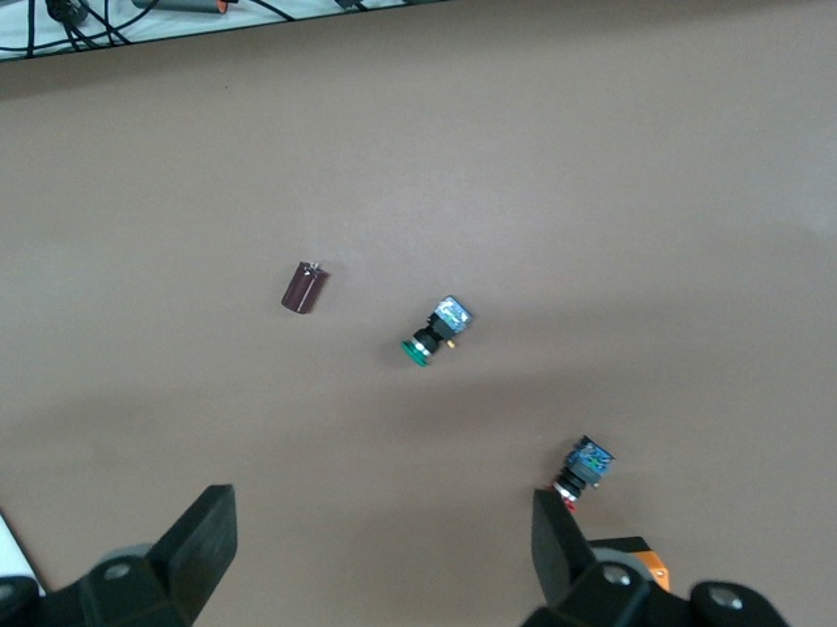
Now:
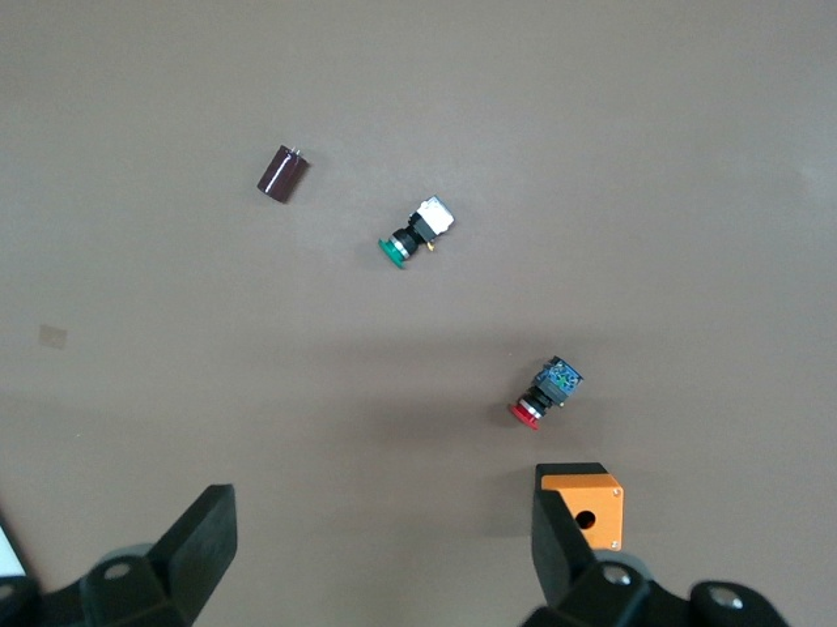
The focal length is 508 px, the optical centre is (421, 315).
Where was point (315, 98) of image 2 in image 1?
[328, 212]
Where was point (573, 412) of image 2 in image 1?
[608, 488]
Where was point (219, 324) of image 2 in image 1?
[255, 431]
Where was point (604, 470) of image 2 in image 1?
[646, 546]
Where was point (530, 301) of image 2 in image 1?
[553, 384]
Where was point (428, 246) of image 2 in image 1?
[448, 344]
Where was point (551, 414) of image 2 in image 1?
[586, 494]
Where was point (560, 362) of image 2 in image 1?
[590, 444]
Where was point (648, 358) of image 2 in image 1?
[678, 430]
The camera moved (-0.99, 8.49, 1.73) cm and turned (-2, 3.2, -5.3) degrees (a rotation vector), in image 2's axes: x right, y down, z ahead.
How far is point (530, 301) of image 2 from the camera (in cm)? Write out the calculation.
Match in image 1: (553, 384)
Lens distortion: small
With the camera's turn undone = (553, 384) rotated by (2, -3.2, 5.3) degrees = (517, 376)
Parallax in y = 376 - 301 = 75 px
Pixels from centre = 376 - 315 = 61 px
Depth = (focal length * move down - pixels from centre * move ahead) / parallax = (508 * 8.49 - 61 * 1.73) / 75 = (4312.92 - 105.53) / 75 = 4207.39 / 75 = 56.1 cm
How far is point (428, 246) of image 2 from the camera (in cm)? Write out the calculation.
Match in image 1: (448, 344)
Lens distortion: small
With the camera's turn undone = (448, 344) rotated by (2, -3.2, 5.3) degrees = (418, 327)
Parallax in y = 327 - 246 = 81 px
Pixels from centre = 327 - 315 = 12 px
Depth = (focal length * move down - pixels from centre * move ahead) / parallax = (508 * 8.49 - 12 * 1.73) / 81 = (4312.92 - 20.76) / 81 = 4292.16 / 81 = 53.0 cm
